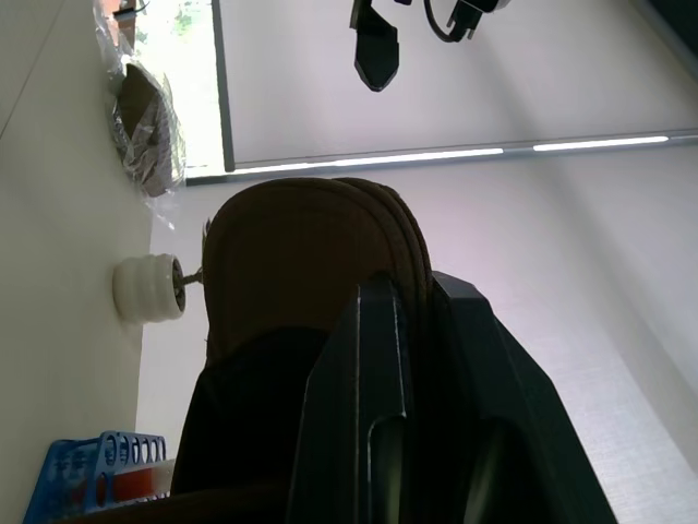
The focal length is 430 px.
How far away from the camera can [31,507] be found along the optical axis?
362 mm

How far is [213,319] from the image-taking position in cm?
14.0

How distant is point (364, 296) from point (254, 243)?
57mm

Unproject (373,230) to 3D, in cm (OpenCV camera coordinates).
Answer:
(0.7, -0.7, 9.7)

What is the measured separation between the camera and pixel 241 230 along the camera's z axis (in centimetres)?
12.7

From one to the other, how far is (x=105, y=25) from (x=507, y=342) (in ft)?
2.69

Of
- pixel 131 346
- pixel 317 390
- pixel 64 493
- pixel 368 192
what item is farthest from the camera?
pixel 131 346

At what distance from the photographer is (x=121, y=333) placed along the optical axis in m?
0.64

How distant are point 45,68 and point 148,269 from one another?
276 mm

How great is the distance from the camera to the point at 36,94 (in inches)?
18.65

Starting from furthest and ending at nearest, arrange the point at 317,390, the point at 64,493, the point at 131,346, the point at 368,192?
1. the point at 131,346
2. the point at 64,493
3. the point at 368,192
4. the point at 317,390

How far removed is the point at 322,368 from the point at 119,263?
65.7 cm

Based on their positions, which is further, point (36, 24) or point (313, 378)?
point (36, 24)

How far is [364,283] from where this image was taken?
3.21 inches

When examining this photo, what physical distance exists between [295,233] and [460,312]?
58mm

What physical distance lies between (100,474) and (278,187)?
0.40 meters

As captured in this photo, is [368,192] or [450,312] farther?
[368,192]

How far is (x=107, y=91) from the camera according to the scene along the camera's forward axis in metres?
0.67

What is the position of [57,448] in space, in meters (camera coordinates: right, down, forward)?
(-0.271, 0.178, 0.404)

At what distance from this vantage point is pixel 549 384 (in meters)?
0.06

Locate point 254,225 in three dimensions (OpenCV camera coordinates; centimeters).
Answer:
(-2.5, -1.0, 12.4)

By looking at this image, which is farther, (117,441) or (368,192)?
(117,441)

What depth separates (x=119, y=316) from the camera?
631 millimetres
